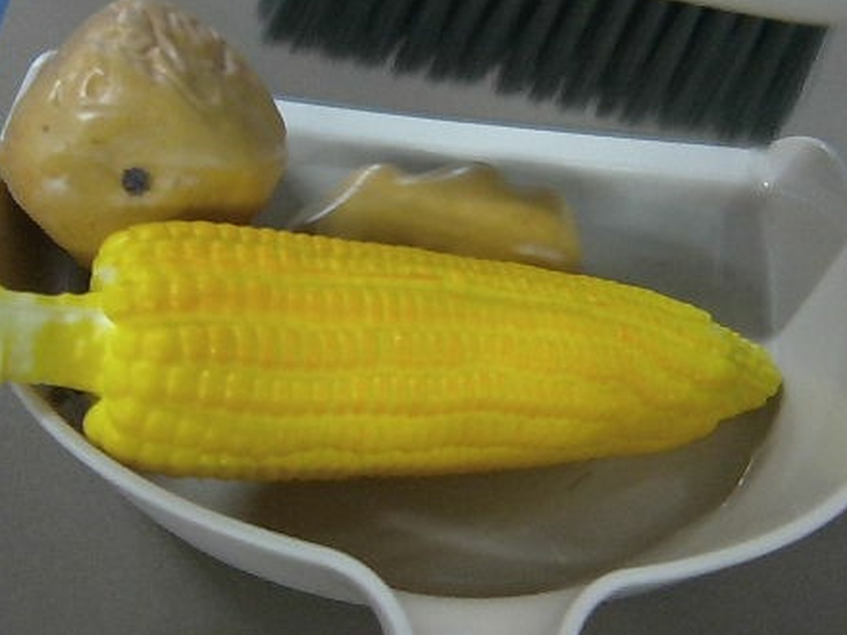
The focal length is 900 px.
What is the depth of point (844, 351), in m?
0.229
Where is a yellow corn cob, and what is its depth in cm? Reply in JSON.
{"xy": [251, 353], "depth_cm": 16.6}
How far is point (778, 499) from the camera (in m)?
0.218
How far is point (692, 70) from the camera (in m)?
0.190
